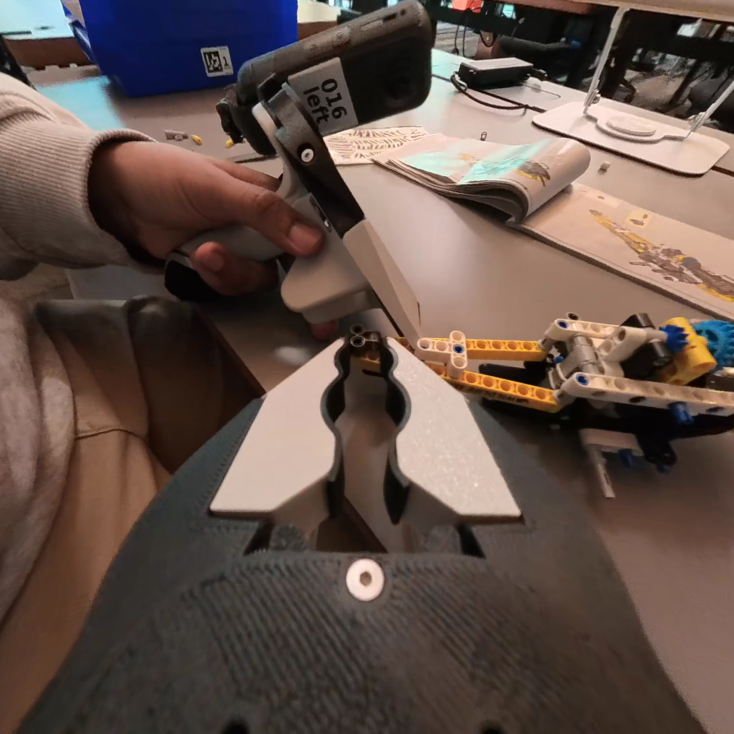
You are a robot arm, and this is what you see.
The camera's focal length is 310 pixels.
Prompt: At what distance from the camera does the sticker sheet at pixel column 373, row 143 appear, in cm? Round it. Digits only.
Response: 38

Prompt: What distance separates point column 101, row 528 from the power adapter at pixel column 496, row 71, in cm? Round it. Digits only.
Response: 80

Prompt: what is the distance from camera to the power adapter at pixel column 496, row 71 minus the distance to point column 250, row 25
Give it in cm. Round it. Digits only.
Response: 10

